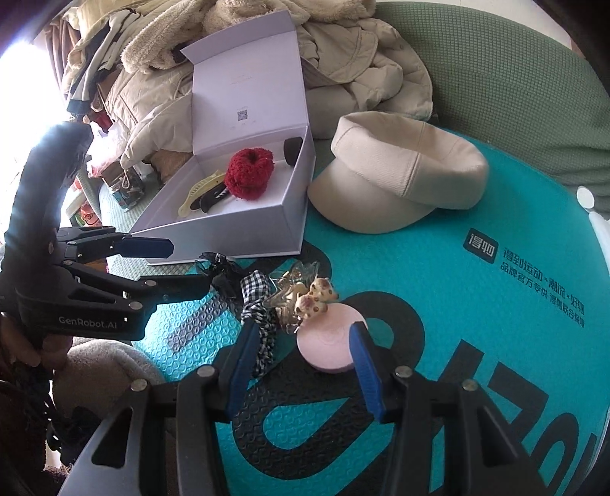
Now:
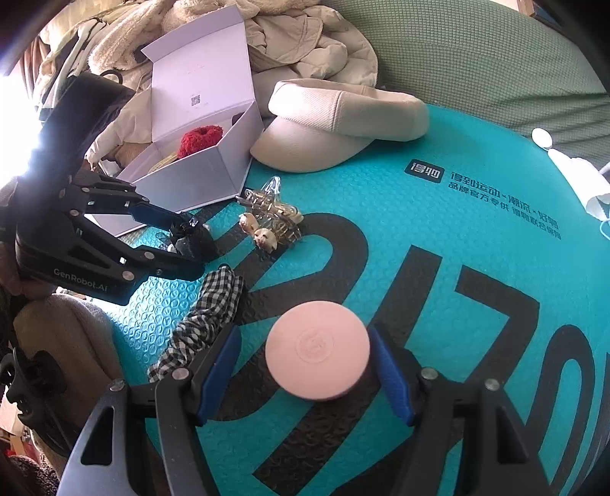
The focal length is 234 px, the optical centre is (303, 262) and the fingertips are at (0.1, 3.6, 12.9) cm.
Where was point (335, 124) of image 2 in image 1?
[407, 191]
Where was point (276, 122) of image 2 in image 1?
[340, 169]
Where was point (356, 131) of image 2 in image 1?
[425, 199]
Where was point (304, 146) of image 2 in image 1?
[369, 205]
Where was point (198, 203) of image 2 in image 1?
[252, 253]
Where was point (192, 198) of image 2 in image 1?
[246, 247]
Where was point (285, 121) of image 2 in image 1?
[351, 173]
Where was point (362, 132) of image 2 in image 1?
[431, 201]
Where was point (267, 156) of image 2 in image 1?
[327, 207]
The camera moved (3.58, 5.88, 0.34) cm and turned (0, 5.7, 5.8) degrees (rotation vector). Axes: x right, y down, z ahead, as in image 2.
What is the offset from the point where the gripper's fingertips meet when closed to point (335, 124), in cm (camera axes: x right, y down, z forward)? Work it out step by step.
Same point in image 1: (407, 191)
Lens distortion: too large to triangulate
Estimated depth: about 19.1 cm
Right of the camera: about 3.0 cm
Down from the camera: about -13.0 cm
From the fingertips = (right, down, depth) - fingertips = (3.0, -13.0, 19.1) - (0.1, 3.6, 12.9) = (2.9, -16.6, 6.2) cm
Between the fingers? no
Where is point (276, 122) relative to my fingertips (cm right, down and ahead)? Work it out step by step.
Same point in image 1: (340, 169)
Lens distortion: too large to triangulate
Estimated depth: about 23.6 cm
Right of the camera: about -3.1 cm
Down from the camera: about -16.4 cm
From the fingertips = (right, down, depth) - fingertips = (-3.1, -16.4, 23.6) - (0.1, 3.6, 12.9) = (-3.2, -20.0, 10.7) cm
Between the fingers? no
